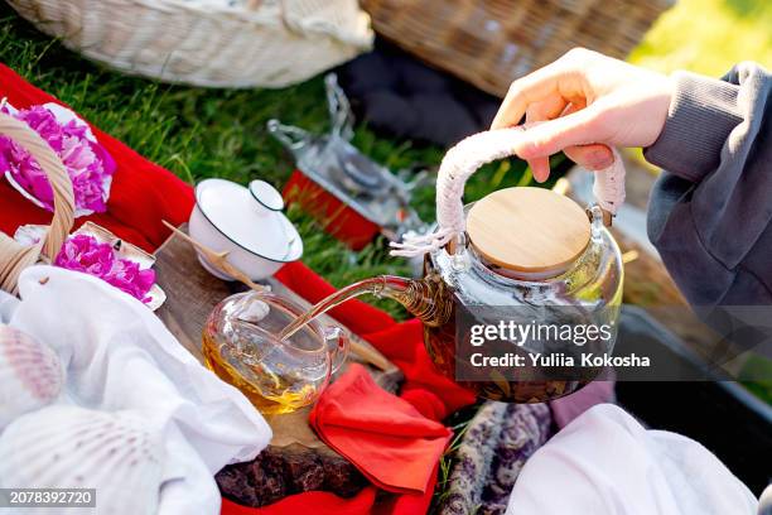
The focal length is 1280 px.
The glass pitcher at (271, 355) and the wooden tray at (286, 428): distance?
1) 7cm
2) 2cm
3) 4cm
1
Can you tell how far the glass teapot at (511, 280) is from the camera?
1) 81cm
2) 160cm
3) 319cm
1
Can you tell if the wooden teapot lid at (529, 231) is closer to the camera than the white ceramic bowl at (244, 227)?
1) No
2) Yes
2
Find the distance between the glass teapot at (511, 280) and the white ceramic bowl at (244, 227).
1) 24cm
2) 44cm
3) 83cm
1
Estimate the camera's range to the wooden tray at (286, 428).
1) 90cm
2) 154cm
1
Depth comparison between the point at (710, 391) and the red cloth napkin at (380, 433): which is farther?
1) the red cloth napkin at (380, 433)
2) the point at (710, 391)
2
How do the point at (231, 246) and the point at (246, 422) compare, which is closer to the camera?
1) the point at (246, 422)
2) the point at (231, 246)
1
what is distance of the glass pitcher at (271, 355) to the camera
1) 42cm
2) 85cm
2
